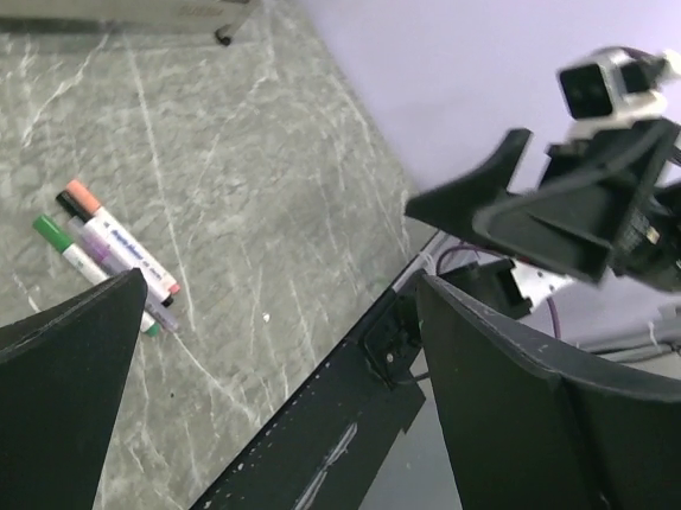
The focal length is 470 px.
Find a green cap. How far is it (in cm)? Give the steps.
Location: (44, 224)
Edge pixels: (37, 218), (67, 247)
Apparent size = √((67 − 37)² + (247 − 218)²) = 42 px
Actual size ≈ 3.0 cm
Depth = focal length × actual size / apparent size = 470 × 3.0 / 42 = 33.6 cm
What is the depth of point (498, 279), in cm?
49.4
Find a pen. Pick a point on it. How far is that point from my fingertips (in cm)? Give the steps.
Where the fingertips would meet: pixel (281, 283), depth ≈ 14.9 cm
Pen: pixel (81, 195), depth ≈ 36.9 cm
Ahead = object depth − fingertip depth = 36.9 − 14.9 = 22.0 cm
Right of the fingertips ≈ -16.8 cm
Down from the fingertips ≈ -4.4 cm
Distance = √(ahead² + right² + down²) = √(22.0² + (-16.8)² + (-4.4)²) = 28.0 cm
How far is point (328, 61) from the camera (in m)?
0.757
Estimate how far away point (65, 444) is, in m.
0.099
